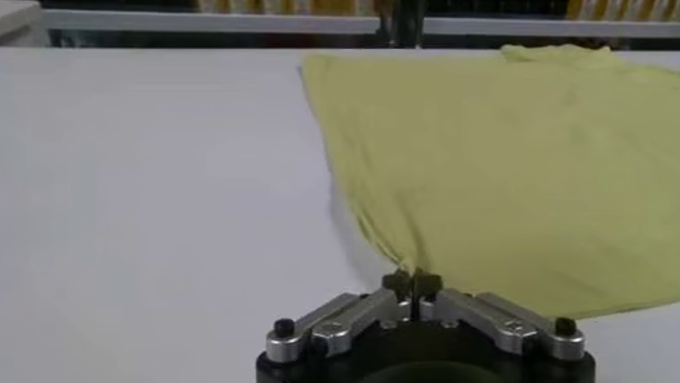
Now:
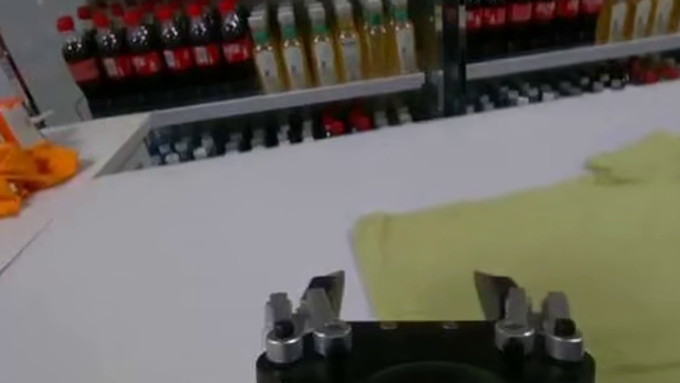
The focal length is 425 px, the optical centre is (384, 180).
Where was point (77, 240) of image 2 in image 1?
out of view
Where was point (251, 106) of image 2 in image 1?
[183, 23]
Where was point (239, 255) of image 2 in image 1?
[63, 153]
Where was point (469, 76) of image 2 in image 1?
[428, 30]
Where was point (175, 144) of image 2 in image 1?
hidden
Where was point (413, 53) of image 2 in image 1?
out of view
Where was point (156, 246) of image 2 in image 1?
out of view
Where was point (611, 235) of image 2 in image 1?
[516, 188]
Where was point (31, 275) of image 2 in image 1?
out of view
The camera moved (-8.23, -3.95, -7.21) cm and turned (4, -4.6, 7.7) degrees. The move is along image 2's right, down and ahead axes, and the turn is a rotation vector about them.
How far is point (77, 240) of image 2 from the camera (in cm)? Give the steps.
Same point in image 1: out of view, so can't triangulate
Depth by eye ≈ 47.4 cm
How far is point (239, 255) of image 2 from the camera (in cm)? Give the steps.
Same point in image 1: (63, 153)
Lens distortion: small
Without the rotation = (63, 153) rotated by (-4, 4.6, -7.7) degrees = (114, 222)
Parallax in x = 114 − 239 = -125 px
Pixels from centre = 114 − 384 = -270 px
Depth = (focal length × move right − pixels from centre × move ahead) / parallax = (425 × (-8.23) − (-270) × (-7.21)) / (-125) = (-3497.75 − 1946.7) / (-125) = -5444.45 / (-125) = 43.6 cm
